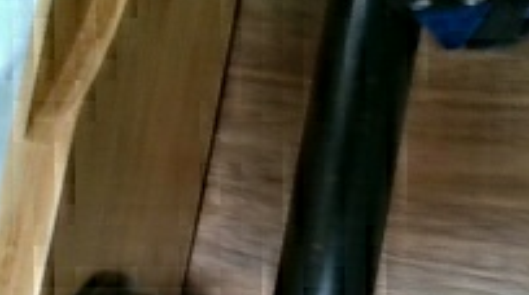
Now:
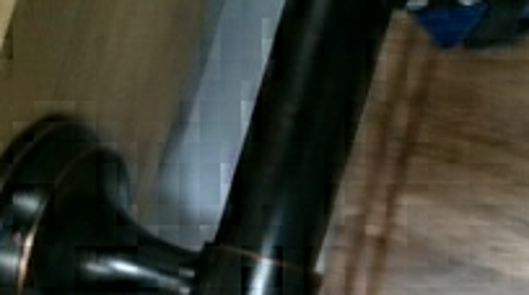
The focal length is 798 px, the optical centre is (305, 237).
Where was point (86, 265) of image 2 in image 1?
moved
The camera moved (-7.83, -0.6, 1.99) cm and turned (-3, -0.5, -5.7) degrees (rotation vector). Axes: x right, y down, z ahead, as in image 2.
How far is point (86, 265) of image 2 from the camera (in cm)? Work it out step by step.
In image 1: it moved, so can't triangulate
Depth ≈ 13.9 cm
